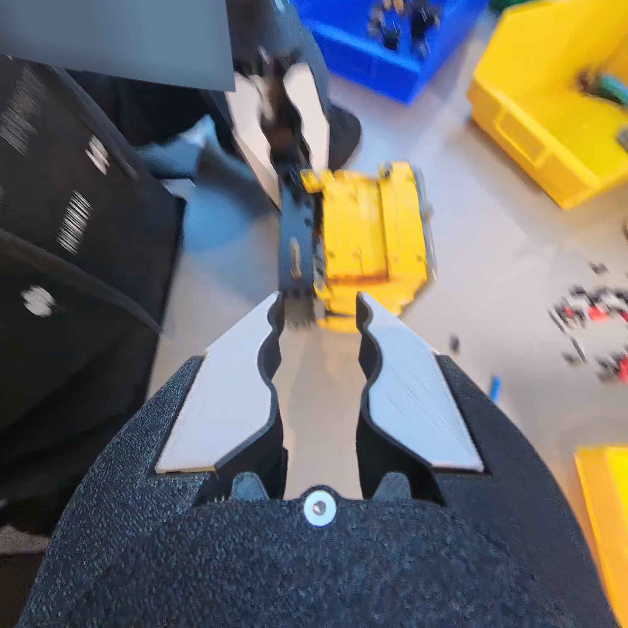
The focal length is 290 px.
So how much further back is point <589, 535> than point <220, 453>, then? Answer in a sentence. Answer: From the camera, point <589, 535> is more distant than point <220, 453> by 14.9 cm.
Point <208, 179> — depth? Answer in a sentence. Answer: Point <208, 179> appears at a camera distance of 35.4 cm.
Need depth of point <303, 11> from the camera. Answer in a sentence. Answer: The depth of point <303, 11> is 41.8 cm.
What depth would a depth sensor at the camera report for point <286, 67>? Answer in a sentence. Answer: From the lens, point <286, 67> is about 23.6 cm away.
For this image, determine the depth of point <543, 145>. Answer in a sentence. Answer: Measured from the camera, point <543, 145> is 31.7 cm away.
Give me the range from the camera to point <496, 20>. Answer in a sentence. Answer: Point <496, 20> sits 50.4 cm from the camera.
